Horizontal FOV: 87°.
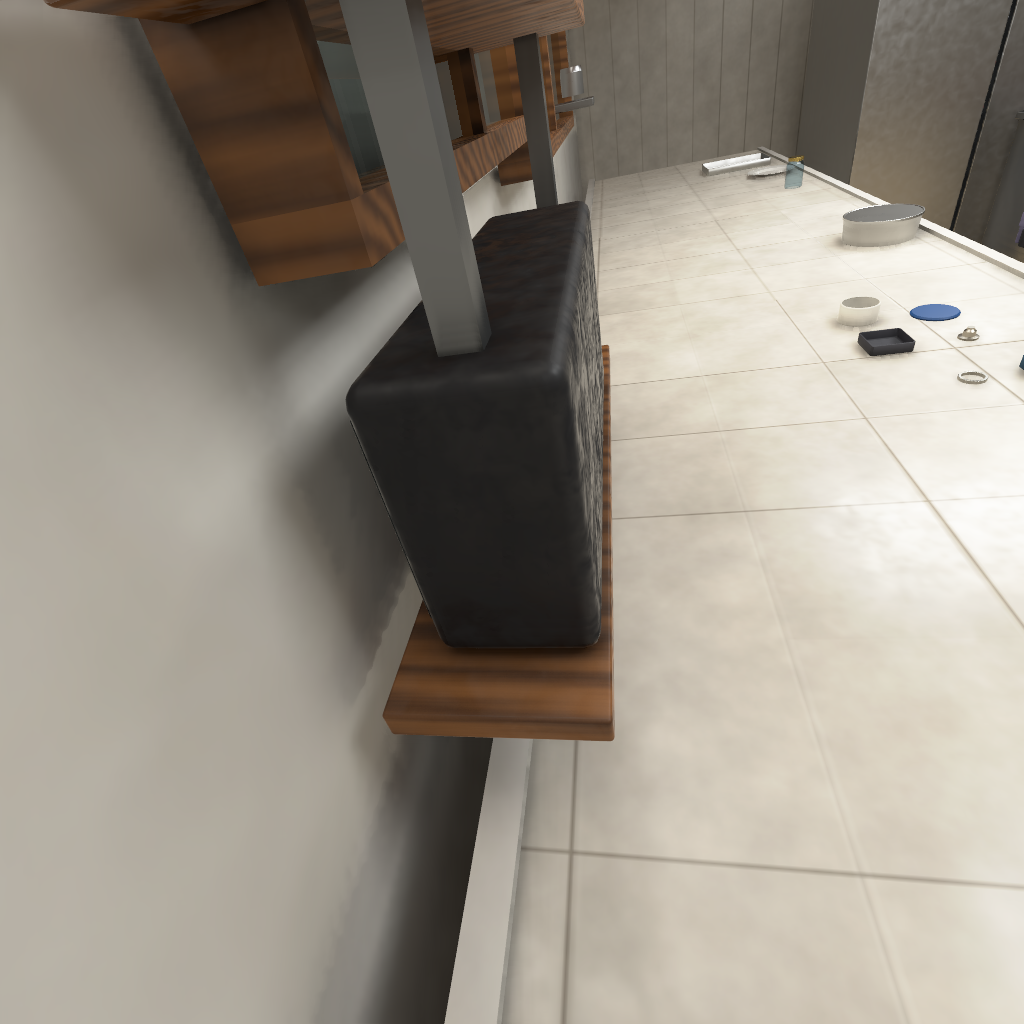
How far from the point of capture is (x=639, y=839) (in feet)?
2.028

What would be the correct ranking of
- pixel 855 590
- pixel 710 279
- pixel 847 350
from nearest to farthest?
1. pixel 855 590
2. pixel 847 350
3. pixel 710 279

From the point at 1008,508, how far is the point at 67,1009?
4.179ft

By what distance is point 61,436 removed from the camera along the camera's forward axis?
325 millimetres

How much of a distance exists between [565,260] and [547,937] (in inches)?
29.26

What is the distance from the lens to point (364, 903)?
0.629 meters

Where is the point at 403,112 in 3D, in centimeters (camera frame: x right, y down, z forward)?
(-7.1, -26.1, 35.3)

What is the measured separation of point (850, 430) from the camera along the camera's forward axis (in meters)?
1.159

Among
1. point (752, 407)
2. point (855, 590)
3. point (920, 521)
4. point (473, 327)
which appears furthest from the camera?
point (752, 407)

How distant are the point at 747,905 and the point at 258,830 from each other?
486mm

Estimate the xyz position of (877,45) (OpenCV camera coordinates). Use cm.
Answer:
(241.6, -308.3, 356.7)

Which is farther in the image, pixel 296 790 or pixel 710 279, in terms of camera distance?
pixel 710 279

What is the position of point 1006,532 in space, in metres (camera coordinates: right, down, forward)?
(0.794, 0.033, 0.866)

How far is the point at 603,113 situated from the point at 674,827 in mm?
6580

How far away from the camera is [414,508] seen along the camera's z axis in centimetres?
50.0

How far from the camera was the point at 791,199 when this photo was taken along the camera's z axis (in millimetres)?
2865

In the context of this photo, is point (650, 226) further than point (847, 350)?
Yes

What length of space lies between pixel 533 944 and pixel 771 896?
0.250 metres

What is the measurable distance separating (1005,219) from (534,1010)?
5.529m

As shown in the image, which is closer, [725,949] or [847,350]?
[725,949]

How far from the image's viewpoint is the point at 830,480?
104.4cm

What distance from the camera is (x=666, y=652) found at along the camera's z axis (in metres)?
0.808

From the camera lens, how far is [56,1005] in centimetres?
30.4
